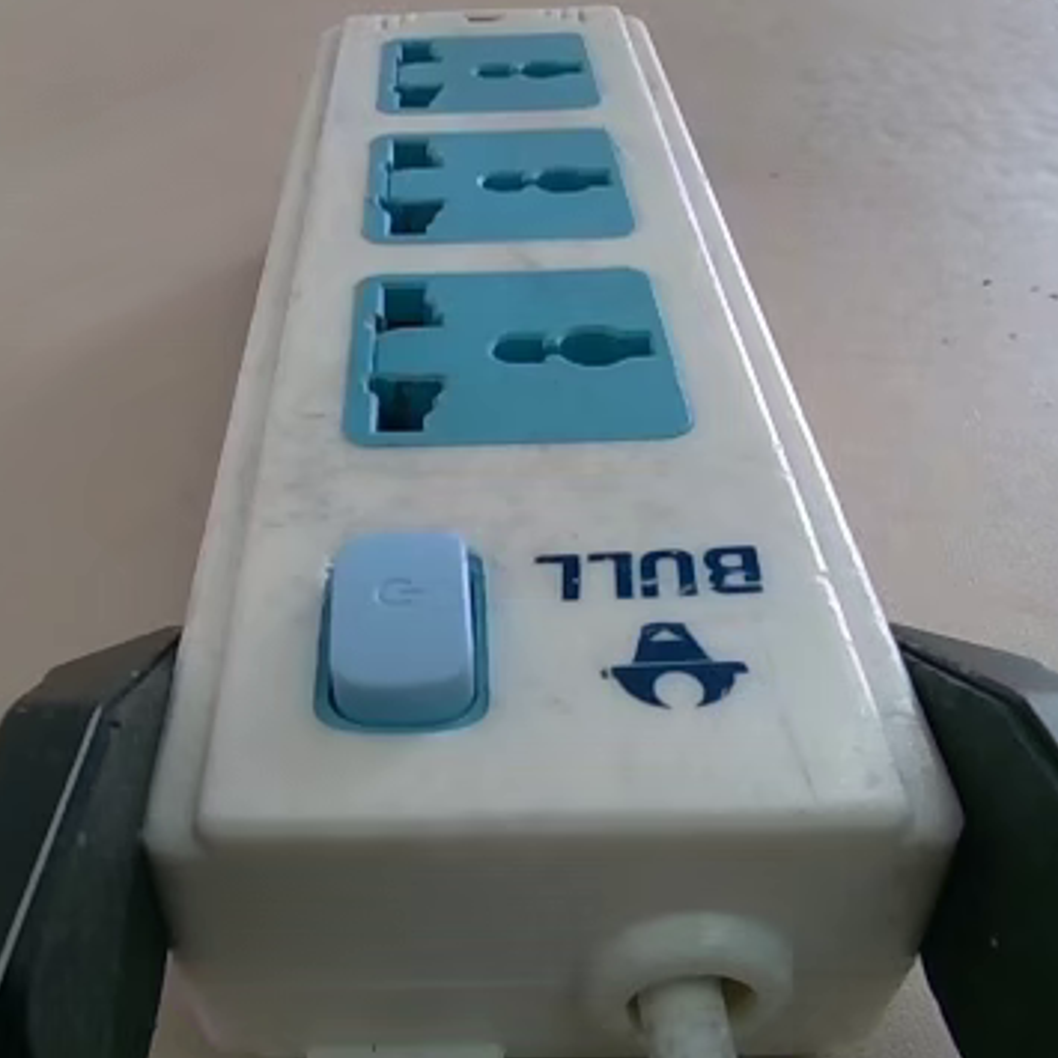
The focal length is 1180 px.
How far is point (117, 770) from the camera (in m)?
0.08
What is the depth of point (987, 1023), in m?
0.08
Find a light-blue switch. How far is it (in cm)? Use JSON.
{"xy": [397, 630], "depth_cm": 8.6}
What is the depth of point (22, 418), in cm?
17.6
